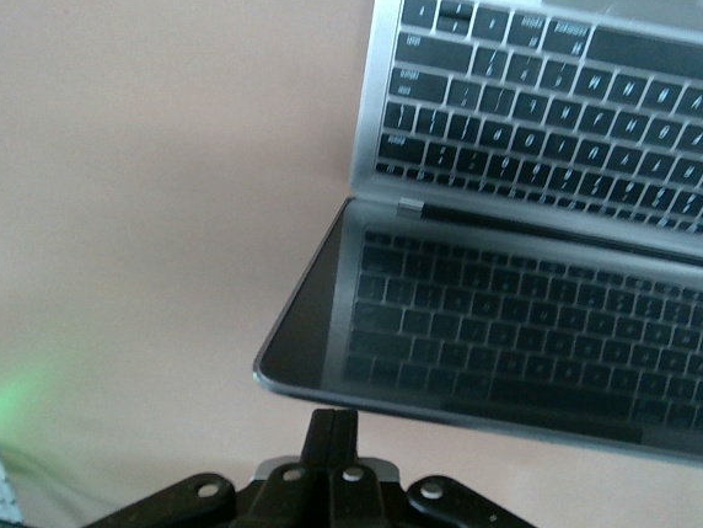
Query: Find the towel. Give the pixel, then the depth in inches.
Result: No towel in this image.
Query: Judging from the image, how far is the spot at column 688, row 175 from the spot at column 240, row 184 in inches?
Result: 10.8
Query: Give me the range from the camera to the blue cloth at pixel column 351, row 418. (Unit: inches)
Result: No blue cloth in this image.
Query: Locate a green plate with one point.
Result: Not in frame.
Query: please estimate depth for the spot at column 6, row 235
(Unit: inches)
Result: 14.1
